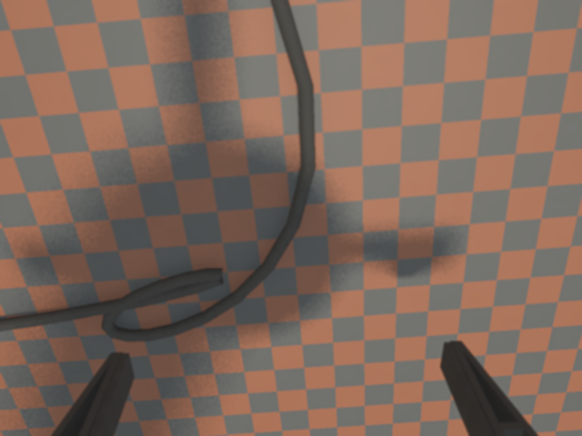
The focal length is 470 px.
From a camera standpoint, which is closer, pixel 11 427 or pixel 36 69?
pixel 36 69

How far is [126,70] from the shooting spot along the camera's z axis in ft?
0.46

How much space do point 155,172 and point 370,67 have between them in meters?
0.08

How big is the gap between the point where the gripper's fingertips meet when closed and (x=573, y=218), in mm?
112

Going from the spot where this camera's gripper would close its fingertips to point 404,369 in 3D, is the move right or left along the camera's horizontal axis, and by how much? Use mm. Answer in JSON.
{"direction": "right", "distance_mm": 48}

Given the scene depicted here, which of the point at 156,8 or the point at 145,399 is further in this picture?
the point at 145,399

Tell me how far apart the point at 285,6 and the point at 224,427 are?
0.17 m

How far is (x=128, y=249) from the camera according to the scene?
0.554 ft

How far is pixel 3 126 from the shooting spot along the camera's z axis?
14.8cm

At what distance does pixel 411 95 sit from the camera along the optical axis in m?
0.14

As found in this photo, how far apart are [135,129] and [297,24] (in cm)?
5.9

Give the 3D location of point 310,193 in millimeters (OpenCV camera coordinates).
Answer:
(7, -8, 160)

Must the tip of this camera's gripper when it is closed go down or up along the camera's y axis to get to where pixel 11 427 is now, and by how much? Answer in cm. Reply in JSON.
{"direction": "down", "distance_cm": 5.2}

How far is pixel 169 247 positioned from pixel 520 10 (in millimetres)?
134

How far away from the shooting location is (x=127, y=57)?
0.14 metres

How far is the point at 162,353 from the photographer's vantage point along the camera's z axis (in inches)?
7.54

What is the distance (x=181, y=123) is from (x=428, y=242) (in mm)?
95

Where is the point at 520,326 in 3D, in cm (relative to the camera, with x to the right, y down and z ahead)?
(9.1, 4.3, 18.8)

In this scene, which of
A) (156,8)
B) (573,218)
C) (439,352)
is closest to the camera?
(156,8)

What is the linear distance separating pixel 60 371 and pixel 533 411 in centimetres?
20.5

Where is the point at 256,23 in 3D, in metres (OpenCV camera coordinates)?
(-0.010, -0.056, 0.135)

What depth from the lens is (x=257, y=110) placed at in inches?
5.77

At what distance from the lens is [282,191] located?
15.9 centimetres

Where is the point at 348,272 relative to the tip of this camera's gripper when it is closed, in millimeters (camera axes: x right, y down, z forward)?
(22, -21, 38)

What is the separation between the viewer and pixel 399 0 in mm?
133

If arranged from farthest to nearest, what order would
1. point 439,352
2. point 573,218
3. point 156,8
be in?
point 439,352 → point 573,218 → point 156,8

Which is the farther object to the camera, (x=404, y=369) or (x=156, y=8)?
(x=404, y=369)
